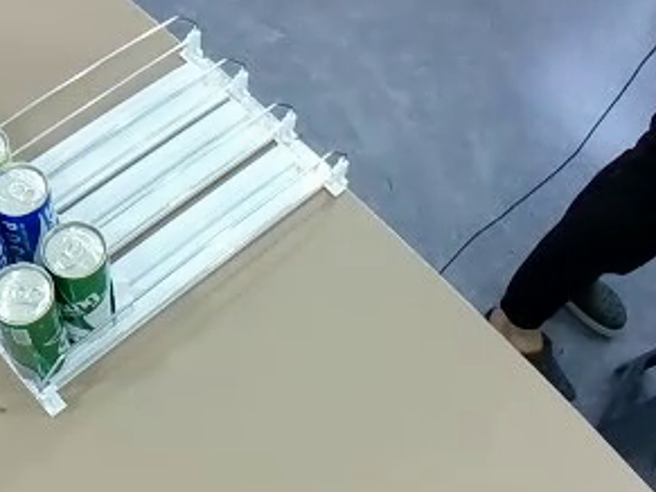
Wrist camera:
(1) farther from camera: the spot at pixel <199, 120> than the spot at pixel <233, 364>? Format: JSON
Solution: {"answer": true}
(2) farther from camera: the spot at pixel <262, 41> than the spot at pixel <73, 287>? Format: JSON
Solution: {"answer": true}
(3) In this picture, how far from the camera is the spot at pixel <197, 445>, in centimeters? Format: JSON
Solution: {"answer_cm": 68.7}
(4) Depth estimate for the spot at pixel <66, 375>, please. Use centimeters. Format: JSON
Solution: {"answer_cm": 68.5}
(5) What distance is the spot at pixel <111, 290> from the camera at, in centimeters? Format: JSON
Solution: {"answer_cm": 67.5}
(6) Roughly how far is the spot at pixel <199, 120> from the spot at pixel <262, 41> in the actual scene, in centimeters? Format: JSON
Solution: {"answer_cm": 131.6}
